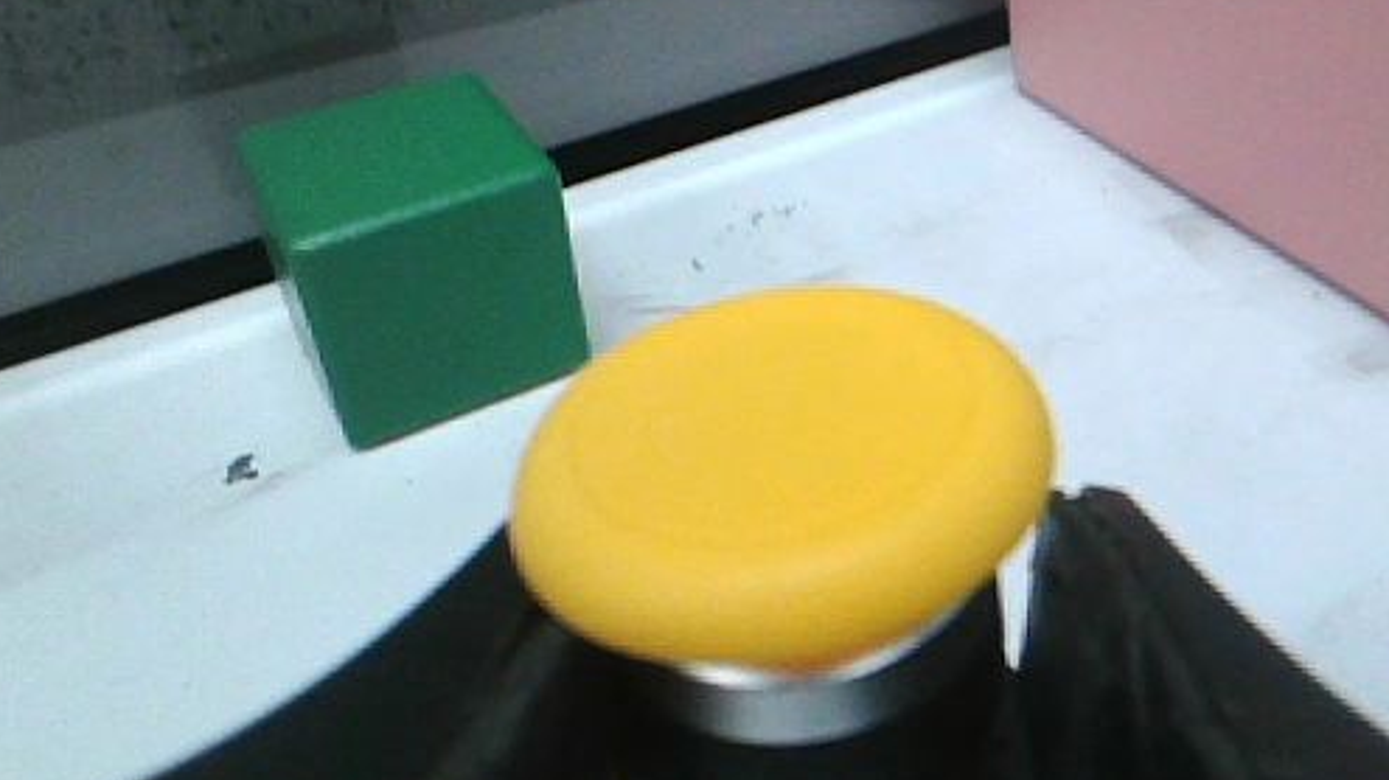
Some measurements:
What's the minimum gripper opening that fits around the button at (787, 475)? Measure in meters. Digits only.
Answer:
0.036
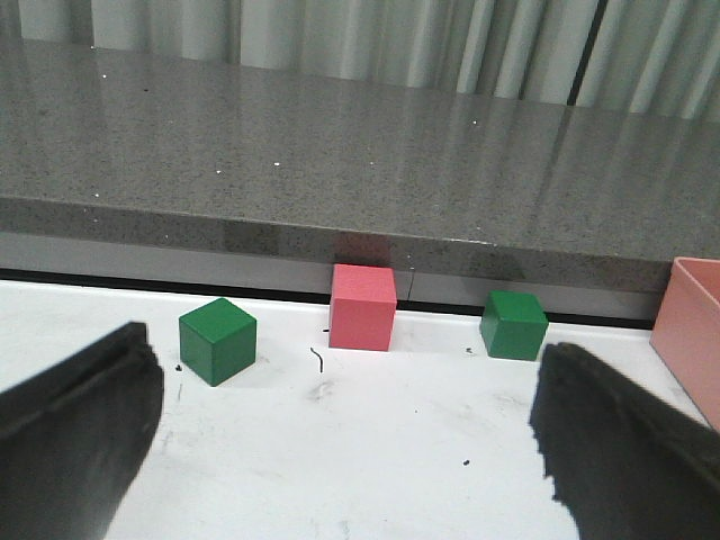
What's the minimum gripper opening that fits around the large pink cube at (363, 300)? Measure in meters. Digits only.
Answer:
0.060
